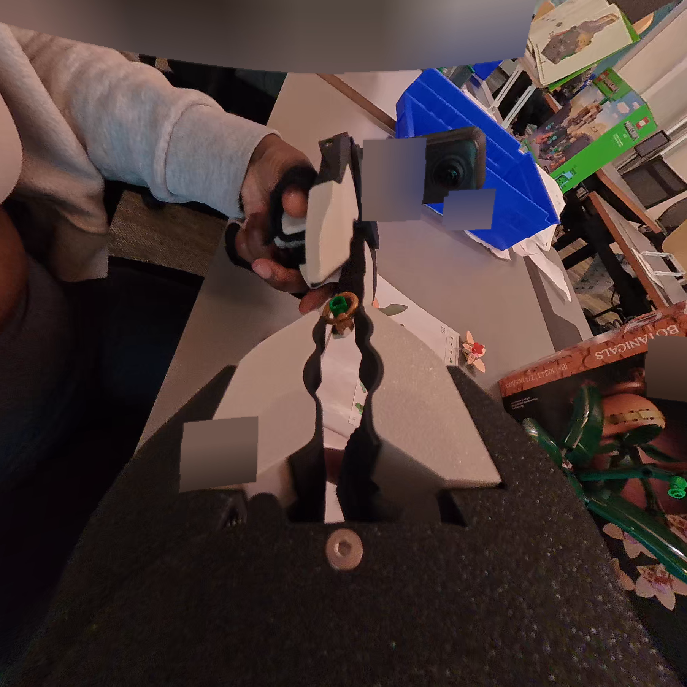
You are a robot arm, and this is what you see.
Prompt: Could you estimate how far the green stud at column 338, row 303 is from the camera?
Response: 5.4 inches

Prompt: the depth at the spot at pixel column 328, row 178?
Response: 6.1 inches

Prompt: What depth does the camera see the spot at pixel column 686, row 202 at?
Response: 127.7 inches

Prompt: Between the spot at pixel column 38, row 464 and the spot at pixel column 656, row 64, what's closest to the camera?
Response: The spot at pixel column 38, row 464

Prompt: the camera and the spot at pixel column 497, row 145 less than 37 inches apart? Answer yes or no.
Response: Yes

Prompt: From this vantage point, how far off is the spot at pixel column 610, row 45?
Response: 27.8 inches

